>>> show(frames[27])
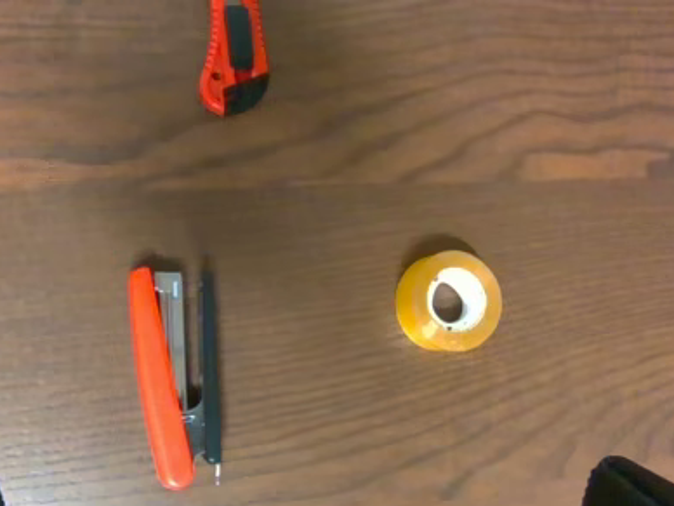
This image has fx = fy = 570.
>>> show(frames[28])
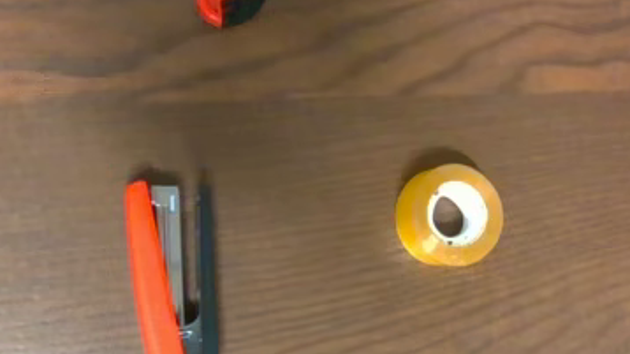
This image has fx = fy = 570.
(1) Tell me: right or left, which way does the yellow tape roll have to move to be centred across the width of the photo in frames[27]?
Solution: left
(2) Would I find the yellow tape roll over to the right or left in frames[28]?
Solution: right
